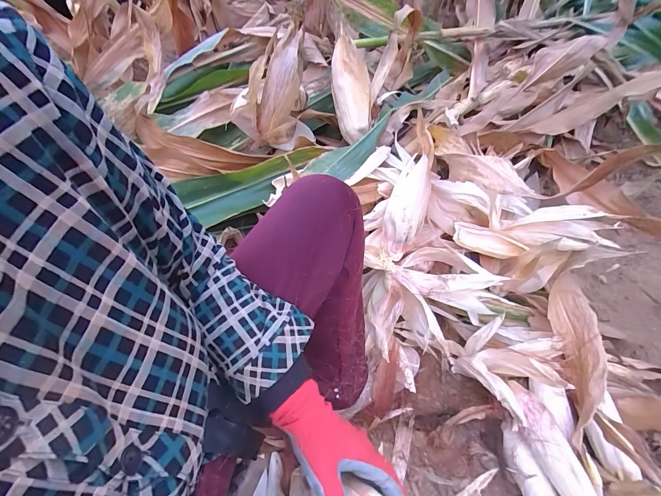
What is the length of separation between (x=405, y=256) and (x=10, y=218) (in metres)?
0.608

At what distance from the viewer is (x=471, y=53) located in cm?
106.6

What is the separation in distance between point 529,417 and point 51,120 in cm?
73.7

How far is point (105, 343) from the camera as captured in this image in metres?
0.217

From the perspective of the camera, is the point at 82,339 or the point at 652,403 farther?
the point at 652,403

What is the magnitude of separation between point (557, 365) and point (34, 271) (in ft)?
2.625

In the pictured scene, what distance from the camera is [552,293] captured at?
2.256 feet

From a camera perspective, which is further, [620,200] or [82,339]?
[620,200]

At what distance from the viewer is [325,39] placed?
44.75 inches

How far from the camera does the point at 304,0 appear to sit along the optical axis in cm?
122.8

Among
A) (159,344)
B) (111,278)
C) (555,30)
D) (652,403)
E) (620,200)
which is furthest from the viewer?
(555,30)

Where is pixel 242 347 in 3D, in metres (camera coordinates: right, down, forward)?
(-0.096, 0.108, 0.362)

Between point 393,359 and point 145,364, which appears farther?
point 393,359

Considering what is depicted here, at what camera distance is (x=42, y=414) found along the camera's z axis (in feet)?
0.578

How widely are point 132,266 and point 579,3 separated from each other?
183.3 cm

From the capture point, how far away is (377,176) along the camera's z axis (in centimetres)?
70.0

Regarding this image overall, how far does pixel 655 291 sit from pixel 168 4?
4.684ft

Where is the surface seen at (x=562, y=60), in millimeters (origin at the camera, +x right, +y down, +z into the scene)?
(461, -372, 659)

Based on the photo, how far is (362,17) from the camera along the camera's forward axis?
104.1cm

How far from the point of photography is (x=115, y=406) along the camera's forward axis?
21.9 cm

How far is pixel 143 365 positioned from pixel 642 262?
126.7 cm

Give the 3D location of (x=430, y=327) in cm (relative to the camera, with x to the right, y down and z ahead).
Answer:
(16.2, 12.9, 53.7)

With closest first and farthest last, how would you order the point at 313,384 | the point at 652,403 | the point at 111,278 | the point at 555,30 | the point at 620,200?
the point at 111,278 → the point at 313,384 → the point at 652,403 → the point at 620,200 → the point at 555,30
